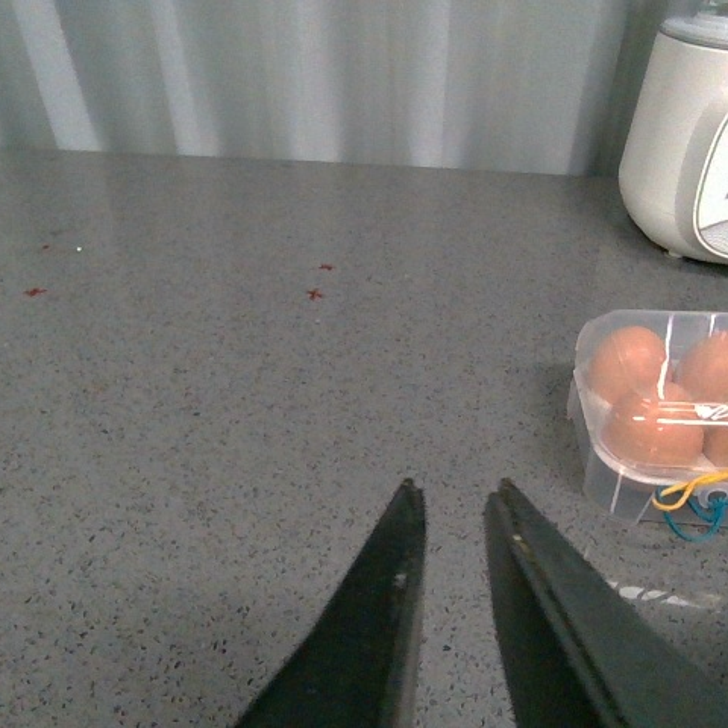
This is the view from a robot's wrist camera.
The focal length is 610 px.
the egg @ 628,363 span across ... 1.6in
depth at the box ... 10.4in
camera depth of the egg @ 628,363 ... 11.5in
